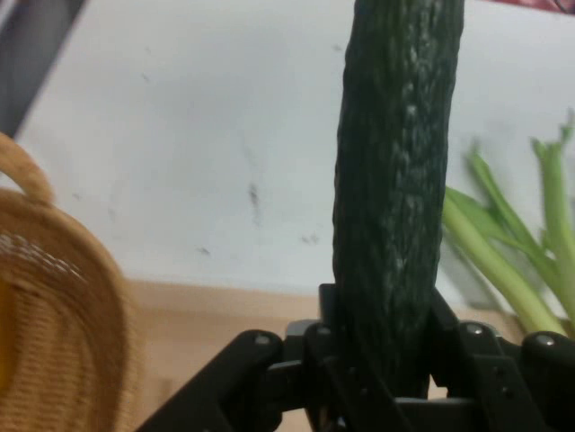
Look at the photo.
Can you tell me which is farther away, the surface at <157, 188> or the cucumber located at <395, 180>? The surface at <157, 188>
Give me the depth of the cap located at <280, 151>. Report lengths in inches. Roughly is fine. The camera can't see the cap from here.
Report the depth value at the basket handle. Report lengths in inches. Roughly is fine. 13 inches
